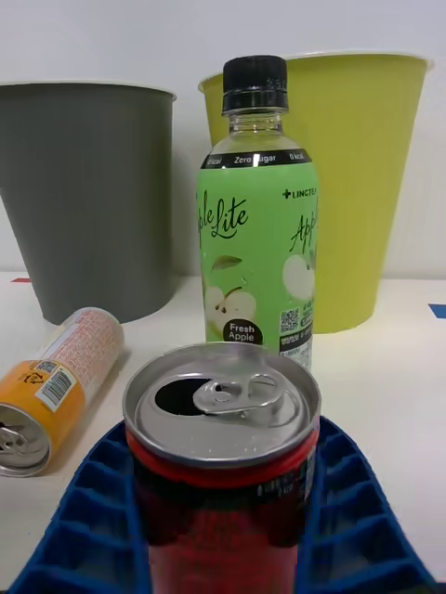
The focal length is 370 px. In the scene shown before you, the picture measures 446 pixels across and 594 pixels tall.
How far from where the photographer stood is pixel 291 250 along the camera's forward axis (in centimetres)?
17.2

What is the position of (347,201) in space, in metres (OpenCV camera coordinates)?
(0.104, -0.079, 0.299)

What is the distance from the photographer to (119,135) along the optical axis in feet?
1.042

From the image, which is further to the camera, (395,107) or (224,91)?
(395,107)

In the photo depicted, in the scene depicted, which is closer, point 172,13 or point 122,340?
point 122,340

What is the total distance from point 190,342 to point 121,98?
22.4cm

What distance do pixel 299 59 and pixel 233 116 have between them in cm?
12.5

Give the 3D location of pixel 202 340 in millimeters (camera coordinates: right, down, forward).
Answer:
(-19, 41, 356)

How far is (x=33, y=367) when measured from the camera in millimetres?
223

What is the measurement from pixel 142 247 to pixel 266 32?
278 millimetres

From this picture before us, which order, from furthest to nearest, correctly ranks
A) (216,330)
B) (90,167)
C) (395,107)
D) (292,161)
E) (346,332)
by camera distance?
(346,332)
(90,167)
(395,107)
(216,330)
(292,161)

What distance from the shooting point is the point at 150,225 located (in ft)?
1.239

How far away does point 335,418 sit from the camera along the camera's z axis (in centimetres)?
24.5

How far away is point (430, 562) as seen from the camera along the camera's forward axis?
15.8 centimetres

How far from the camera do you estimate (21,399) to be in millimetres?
197

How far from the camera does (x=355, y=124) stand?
0.270 metres

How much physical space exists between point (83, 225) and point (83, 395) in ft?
0.567

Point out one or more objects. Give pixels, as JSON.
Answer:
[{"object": "red can", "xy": [222, 445]}]
